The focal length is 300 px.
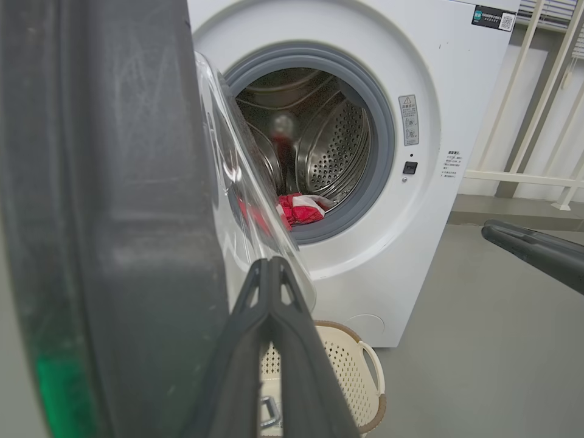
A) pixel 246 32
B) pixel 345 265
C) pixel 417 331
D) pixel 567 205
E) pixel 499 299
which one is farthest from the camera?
pixel 567 205

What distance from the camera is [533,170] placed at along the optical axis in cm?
115.5

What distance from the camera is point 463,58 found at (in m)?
0.424

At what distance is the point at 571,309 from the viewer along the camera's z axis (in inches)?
35.81

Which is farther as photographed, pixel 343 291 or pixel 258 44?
pixel 343 291

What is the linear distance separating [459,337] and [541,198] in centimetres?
88.7

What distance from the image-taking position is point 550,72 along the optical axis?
3.166ft

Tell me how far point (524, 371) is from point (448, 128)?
0.606m

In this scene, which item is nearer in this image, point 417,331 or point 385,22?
point 385,22

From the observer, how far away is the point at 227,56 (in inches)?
16.01

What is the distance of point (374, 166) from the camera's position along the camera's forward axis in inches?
20.14

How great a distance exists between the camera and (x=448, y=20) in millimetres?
401

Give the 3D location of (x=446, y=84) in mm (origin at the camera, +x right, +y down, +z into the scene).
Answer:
(225, -196, 437)

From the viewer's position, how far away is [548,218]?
3.804 ft

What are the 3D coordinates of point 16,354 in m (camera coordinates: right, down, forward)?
(-0.545, 0.270, 0.549)

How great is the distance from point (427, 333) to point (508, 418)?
0.218 m

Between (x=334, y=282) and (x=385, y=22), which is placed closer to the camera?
(x=385, y=22)

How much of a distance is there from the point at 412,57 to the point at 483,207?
104.7cm

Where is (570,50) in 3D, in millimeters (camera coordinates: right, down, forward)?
(881, -531, 922)

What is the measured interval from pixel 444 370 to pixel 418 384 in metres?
0.080

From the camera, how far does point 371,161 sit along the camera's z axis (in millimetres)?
515

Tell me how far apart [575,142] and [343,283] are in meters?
1.137

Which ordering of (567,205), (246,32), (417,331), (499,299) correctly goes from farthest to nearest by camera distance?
(567,205) > (499,299) > (417,331) > (246,32)
